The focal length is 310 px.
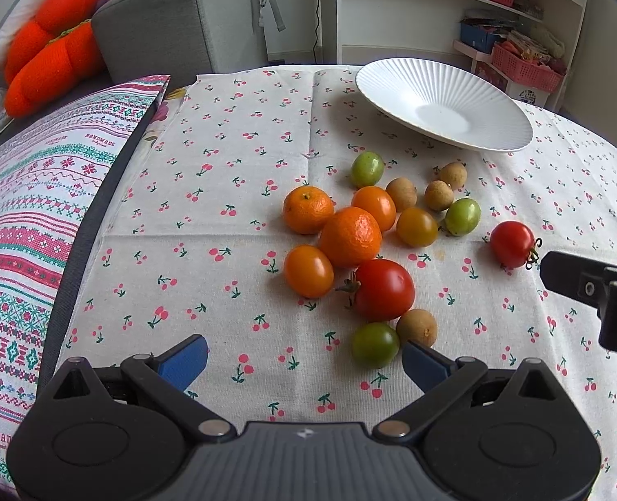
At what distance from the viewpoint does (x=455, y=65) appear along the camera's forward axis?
1.147 m

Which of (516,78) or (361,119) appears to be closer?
(361,119)

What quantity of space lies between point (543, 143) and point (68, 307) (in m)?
0.583

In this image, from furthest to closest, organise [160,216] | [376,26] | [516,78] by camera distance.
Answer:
[376,26], [516,78], [160,216]

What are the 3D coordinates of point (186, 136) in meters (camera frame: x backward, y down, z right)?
(-0.324, -0.137, -0.143)

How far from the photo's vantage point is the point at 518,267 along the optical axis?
19.7cm

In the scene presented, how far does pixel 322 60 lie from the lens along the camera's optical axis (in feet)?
3.306

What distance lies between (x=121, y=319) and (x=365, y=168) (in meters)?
0.230

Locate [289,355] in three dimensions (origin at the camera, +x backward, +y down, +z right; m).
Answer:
(-0.182, 0.065, -0.012)

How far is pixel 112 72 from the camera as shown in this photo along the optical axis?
36.1cm

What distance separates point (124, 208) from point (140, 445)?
27.7cm

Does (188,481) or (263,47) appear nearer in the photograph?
(188,481)

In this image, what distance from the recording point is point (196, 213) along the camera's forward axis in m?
0.253

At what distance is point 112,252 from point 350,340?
0.710ft

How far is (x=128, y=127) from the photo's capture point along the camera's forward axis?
0.989 feet

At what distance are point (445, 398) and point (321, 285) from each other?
0.127m

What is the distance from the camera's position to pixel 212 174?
0.280 metres

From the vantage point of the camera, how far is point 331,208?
22.4 centimetres

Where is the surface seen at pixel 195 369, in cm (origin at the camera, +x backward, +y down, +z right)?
(-12.2, 5.3, -5.1)

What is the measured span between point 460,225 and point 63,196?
35.0 centimetres

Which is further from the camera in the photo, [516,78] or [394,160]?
[516,78]

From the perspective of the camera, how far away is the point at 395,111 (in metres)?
0.285

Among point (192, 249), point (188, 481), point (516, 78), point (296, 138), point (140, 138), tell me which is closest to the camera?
point (188, 481)
